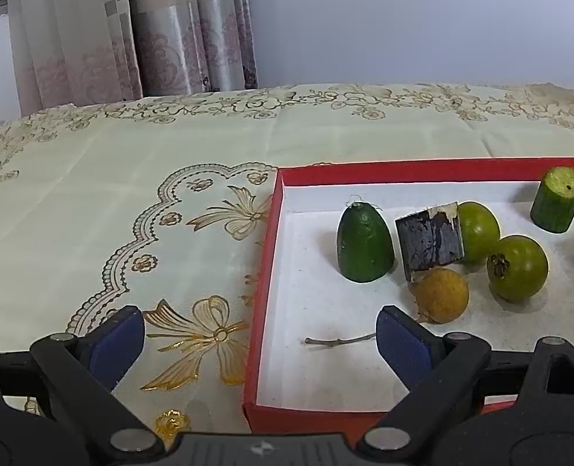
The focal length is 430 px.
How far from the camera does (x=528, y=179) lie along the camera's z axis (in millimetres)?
289

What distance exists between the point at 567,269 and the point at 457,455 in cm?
23.2

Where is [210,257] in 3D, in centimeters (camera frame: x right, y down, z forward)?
(-4.9, 1.6, 27.6)

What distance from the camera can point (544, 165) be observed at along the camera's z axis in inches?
11.21

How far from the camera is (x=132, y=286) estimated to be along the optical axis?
0.840 ft

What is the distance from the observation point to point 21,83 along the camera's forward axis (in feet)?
2.533

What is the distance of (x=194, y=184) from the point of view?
0.357 m

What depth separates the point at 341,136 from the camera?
0.415 meters

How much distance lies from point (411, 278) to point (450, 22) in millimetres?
1029

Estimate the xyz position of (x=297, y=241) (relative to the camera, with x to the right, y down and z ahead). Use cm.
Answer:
(0.7, 0.6, 28.1)

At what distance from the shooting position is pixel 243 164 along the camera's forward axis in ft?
1.254

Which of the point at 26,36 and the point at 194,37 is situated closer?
the point at 26,36

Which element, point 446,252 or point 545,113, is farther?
point 545,113

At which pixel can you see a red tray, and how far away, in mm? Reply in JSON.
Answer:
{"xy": [264, 286], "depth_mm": 207}

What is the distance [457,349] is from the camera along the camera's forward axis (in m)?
0.092

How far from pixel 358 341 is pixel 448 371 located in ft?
0.423

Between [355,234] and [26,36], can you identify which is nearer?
[355,234]

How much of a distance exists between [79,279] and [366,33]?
108.1cm
